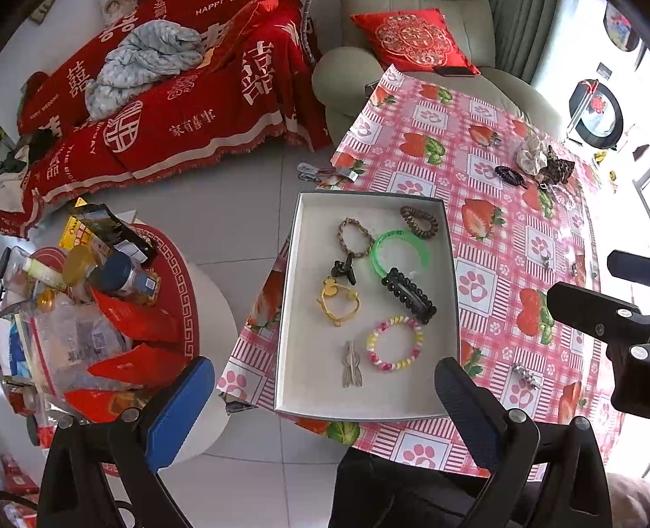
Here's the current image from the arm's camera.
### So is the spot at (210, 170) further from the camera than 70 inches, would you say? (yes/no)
No

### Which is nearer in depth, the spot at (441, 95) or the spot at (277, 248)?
The spot at (441, 95)

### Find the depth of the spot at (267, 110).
About 37.9 inches

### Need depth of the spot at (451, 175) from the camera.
About 16.3 inches

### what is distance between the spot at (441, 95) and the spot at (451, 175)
About 12.0 inches

